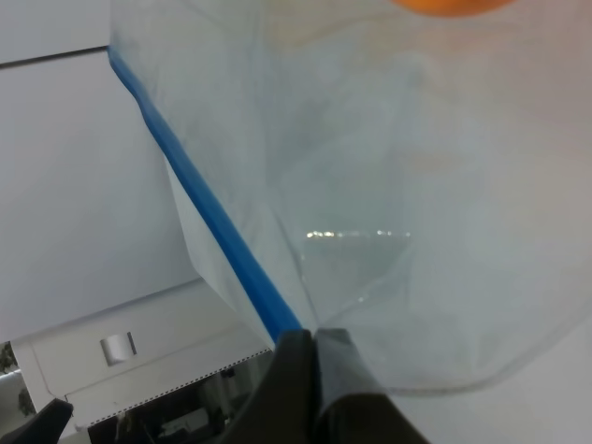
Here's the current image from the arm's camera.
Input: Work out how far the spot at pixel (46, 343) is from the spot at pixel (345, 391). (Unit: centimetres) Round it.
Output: approximately 105 cm
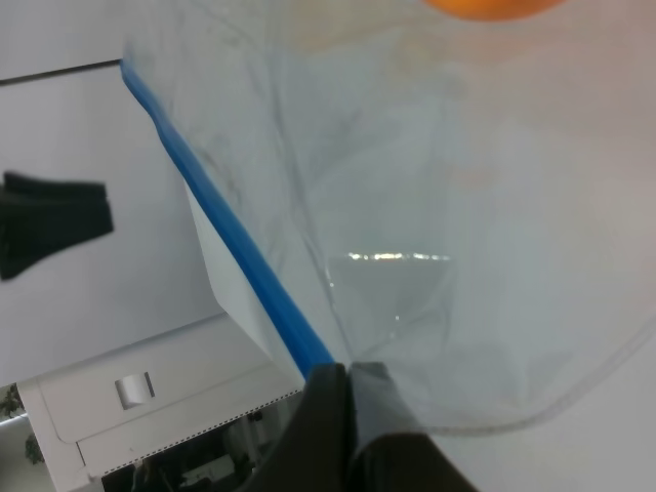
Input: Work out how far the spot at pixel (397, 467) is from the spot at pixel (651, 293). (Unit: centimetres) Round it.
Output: approximately 13 cm
